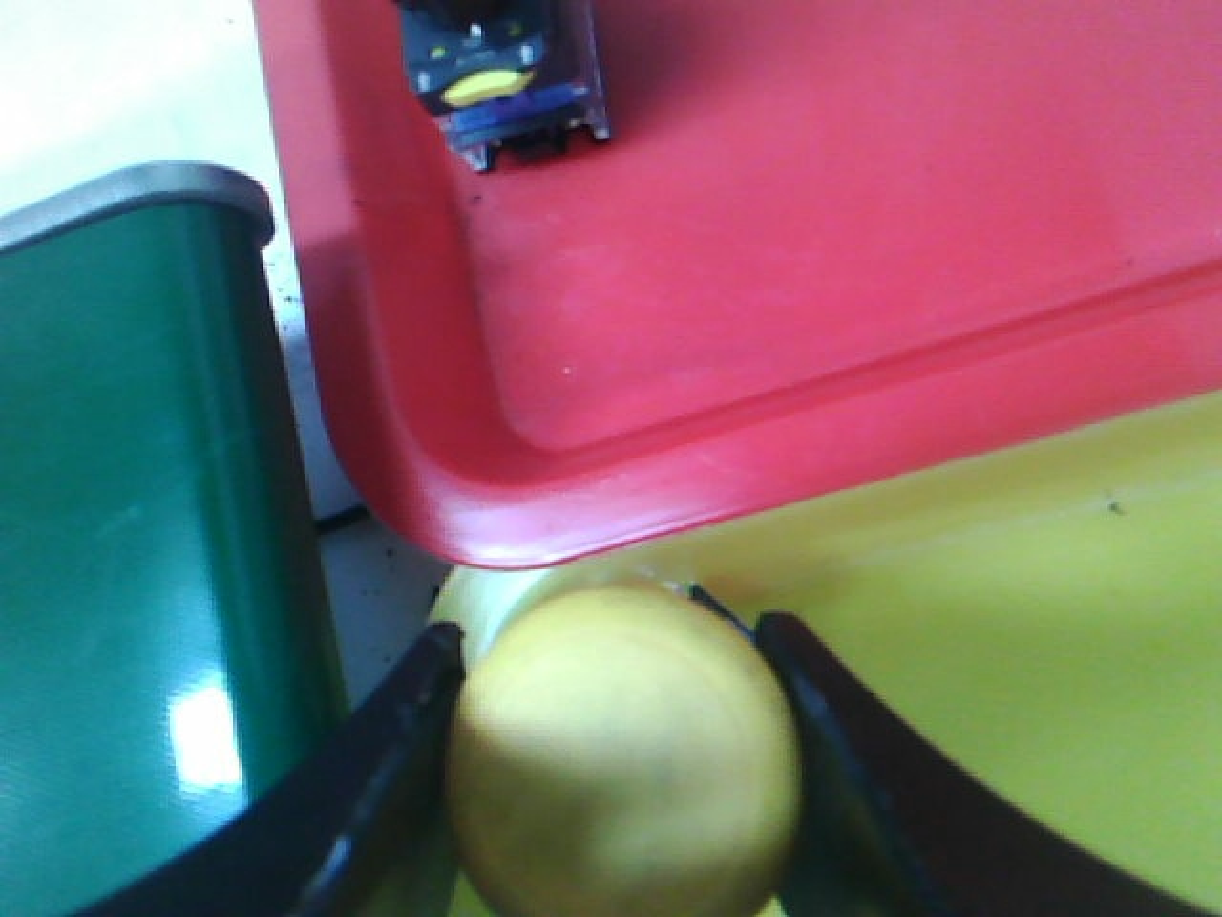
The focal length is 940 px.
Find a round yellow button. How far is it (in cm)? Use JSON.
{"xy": [623, 765], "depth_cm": 8.7}
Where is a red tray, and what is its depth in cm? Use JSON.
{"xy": [802, 249], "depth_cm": 18.3}
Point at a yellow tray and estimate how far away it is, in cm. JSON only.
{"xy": [1032, 631], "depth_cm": 16.3}
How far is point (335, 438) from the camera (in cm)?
16.3
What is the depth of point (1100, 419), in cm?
13.8
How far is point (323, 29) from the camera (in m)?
0.182
